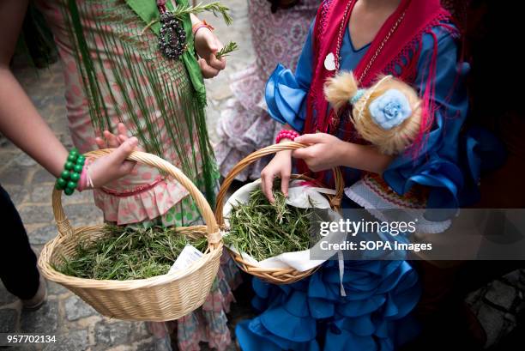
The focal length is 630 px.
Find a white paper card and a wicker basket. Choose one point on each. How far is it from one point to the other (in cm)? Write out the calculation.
White paper card: at (186, 258), depth ~ 129.5 cm
Wicker basket: at (138, 291), depth ~ 120.2 cm
Difference in the image plane ~ 9.5 cm
Depth difference = 129.5 - 120.2 = 9.3 cm
Total distance = sqrt(difference in the image plane**2 + depth difference**2) = sqrt(9.5**2 + 9.3**2) = 13.3 cm
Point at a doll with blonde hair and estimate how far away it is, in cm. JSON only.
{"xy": [379, 110], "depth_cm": 120.6}
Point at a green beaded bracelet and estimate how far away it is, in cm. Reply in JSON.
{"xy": [70, 172], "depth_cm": 122.2}
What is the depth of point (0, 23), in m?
1.144
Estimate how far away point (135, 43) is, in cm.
128.2
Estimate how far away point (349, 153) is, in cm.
132.7
